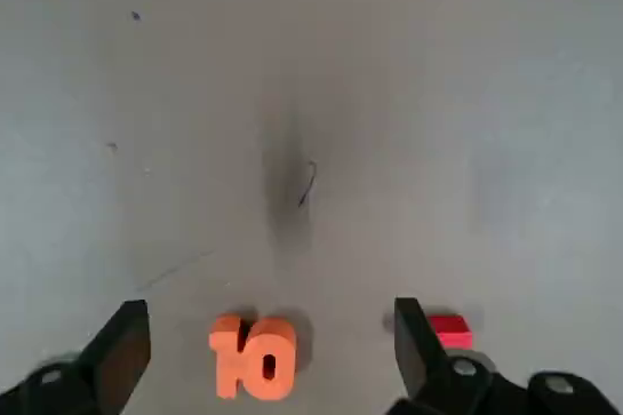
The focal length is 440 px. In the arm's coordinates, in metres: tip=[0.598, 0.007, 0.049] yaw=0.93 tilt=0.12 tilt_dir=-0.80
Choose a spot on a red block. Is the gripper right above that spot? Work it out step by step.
Red block: at (454, 334)
Where the gripper would land: (283, 246)
Offset right in the picture ≈ 0.077 m
Offset up in the picture ≈ -0.038 m
Picture right, in the arm's axes = (cos(yaw), sin(yaw)) = (cos(0.93), sin(0.93)) = (0.598, 0.802)
Picture up, in the arm's axes = (-sin(yaw), cos(yaw)) = (-0.802, 0.598)
Move = offset right * picture right + offset up * picture up = 0.077 * (0.598, 0.802) + (-0.038) * (-0.802, 0.598) = (0.077, 0.039) m
New position = tip + move = (0.598, 0.007) + (0.077, 0.039) = (0.675, 0.046) m
Length of the move = sqrt(0.077^2 + 0.039^2) = 0.086 m
Lined up (within 0.02 m)? 0.086 >= 0.02, so no
